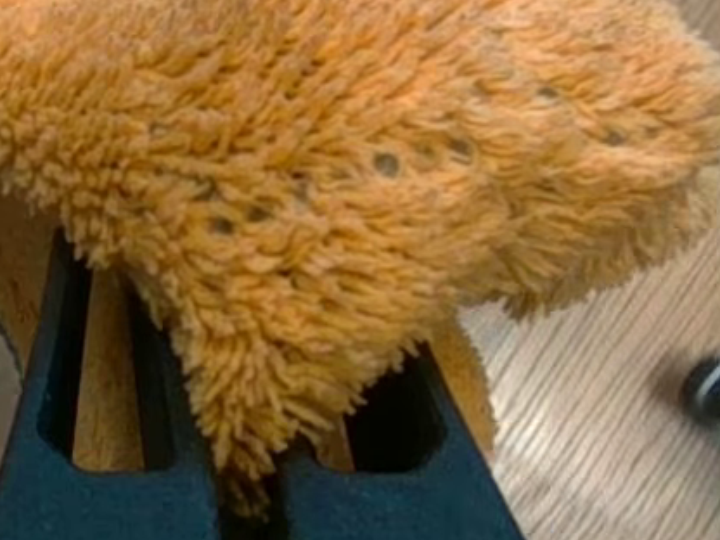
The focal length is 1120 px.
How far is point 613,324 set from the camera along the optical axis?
0.724m

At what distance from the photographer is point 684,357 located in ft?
2.391

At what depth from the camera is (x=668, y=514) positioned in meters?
0.720

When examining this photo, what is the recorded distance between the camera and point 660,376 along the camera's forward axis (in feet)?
2.382
